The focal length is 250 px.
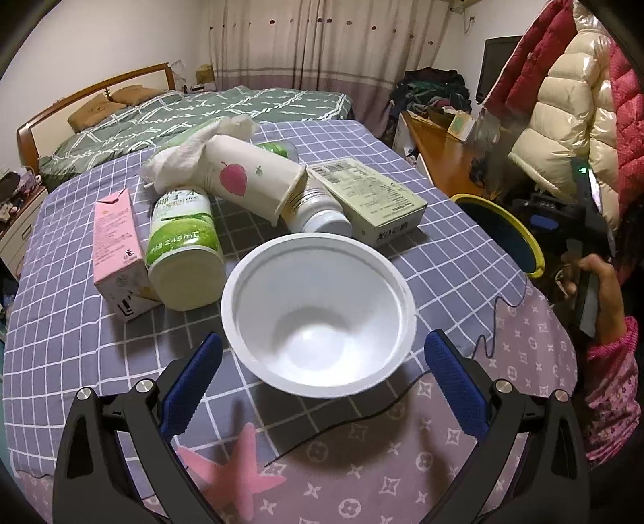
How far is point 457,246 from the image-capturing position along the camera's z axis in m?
0.238

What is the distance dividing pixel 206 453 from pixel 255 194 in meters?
0.178

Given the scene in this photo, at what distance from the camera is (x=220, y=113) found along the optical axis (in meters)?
1.138

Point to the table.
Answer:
[60,334]

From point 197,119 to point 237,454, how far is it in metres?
1.485

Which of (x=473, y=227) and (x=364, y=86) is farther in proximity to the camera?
(x=364, y=86)

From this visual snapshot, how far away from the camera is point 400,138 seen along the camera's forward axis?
1.653m

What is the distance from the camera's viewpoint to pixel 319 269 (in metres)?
0.156

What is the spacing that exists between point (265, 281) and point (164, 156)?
0.530ft

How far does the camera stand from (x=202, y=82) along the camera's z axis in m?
2.348

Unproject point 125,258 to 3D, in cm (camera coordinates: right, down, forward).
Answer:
(-12.4, -0.5, 12.2)

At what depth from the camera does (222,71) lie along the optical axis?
7.349 feet

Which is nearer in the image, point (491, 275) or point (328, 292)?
point (328, 292)

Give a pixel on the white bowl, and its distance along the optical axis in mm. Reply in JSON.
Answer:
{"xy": [317, 318], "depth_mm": 167}

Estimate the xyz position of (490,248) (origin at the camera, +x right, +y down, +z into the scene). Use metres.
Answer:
(0.204, -0.021, 0.244)

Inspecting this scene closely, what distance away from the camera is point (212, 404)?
0.118 meters

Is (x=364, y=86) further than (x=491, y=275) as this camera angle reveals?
Yes

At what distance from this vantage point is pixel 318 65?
2142 mm

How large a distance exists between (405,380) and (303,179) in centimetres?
16.7
